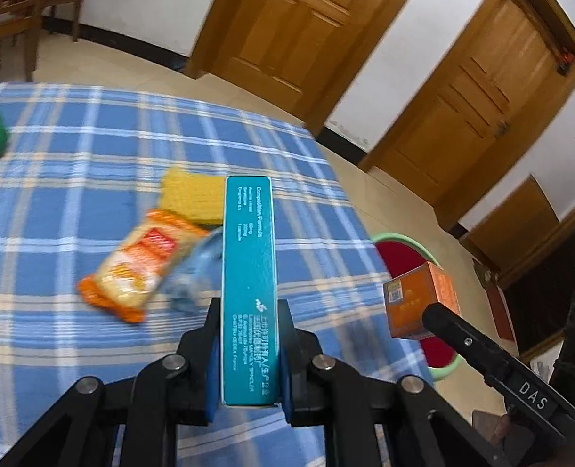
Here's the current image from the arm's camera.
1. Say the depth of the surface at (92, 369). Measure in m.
The camera is 0.134 m from the surface at (92, 369).
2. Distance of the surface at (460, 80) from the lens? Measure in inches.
I'd say 61.2 in.
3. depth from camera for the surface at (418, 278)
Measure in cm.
The depth is 18.7 cm.
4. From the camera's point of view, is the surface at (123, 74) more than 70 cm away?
Yep
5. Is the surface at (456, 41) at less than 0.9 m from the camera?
Nope
